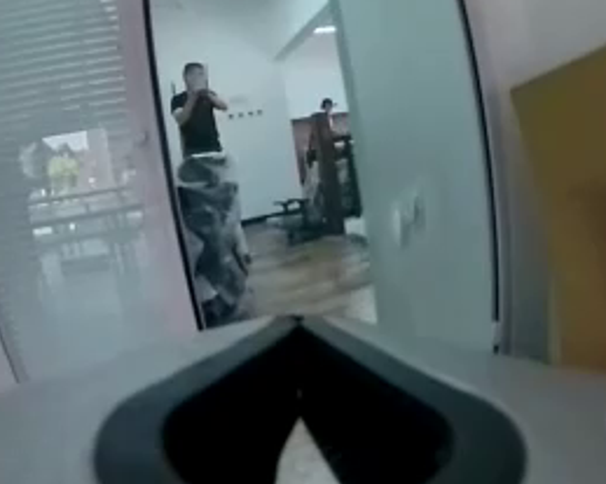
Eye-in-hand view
The nearer to the camera, of pixel (272, 162) and pixel (522, 120), is pixel (522, 120).
Taking pixel (94, 244) as the reference, pixel (319, 64) is farther away by 324 centimetres.
The z-distance from the camera to pixel (258, 178) is 420 centimetres.
In camera coordinates, pixel (221, 249) has a depth of 197 centimetres.
